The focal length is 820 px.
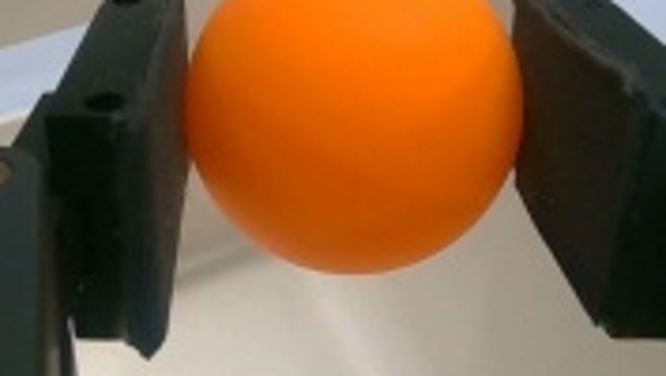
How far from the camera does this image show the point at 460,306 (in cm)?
22.6

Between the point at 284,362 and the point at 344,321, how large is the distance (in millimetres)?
23

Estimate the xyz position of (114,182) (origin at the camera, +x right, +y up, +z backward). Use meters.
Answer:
(-0.021, 0.001, -0.079)

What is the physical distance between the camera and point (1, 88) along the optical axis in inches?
11.71

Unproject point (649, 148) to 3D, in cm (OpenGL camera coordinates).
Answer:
(3.1, 0.4, -8.1)

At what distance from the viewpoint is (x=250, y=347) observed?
0.26m

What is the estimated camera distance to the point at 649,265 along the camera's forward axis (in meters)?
0.09

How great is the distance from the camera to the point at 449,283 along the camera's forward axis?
8.98 inches

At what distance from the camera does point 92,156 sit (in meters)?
0.08

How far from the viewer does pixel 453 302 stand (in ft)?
0.75

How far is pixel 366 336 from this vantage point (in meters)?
0.26

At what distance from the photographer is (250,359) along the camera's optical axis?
10.33 inches

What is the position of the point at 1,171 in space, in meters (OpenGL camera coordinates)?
(-0.031, 0.002, -0.075)
